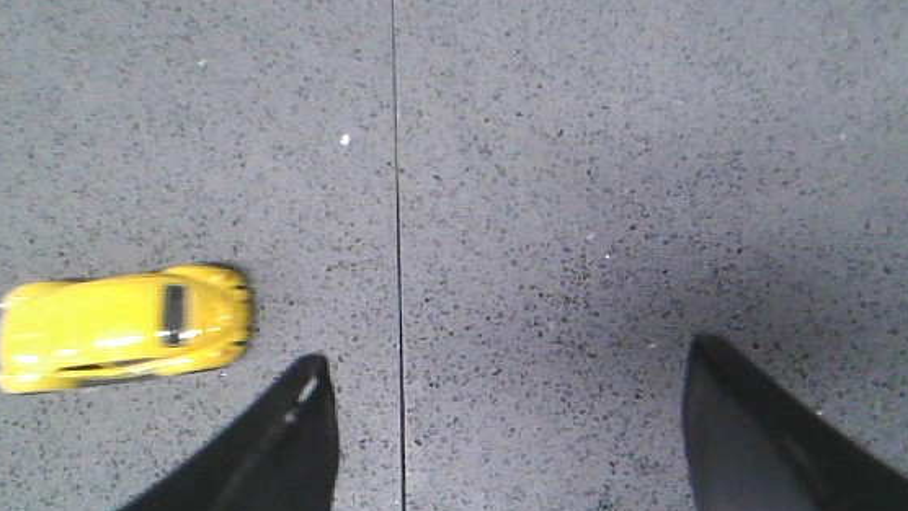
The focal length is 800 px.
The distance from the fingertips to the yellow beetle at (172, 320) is 261mm.
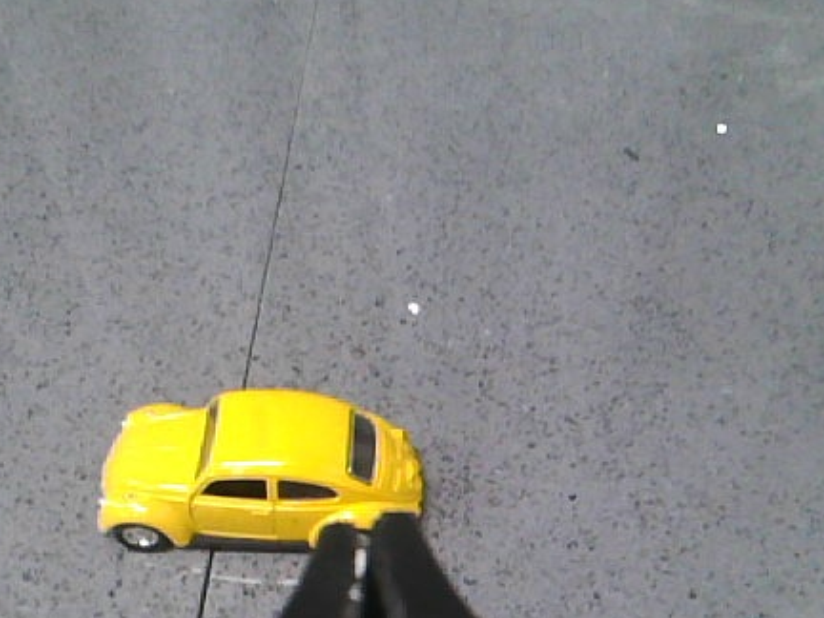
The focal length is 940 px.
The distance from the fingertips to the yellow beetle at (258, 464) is 173mm.
